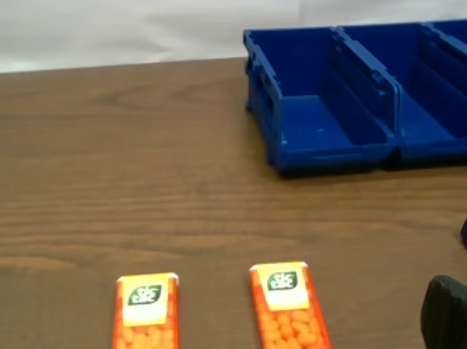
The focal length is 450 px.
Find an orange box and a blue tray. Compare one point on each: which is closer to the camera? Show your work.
Orange box: pixel (285, 302), depth ≈ 27.3 cm
Blue tray: pixel (445, 91), depth ≈ 44.6 cm
Comparison: 27.3 < 44.6
Closer to the camera: orange box
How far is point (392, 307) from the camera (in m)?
0.28
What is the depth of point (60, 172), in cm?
41.2
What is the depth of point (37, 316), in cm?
28.5
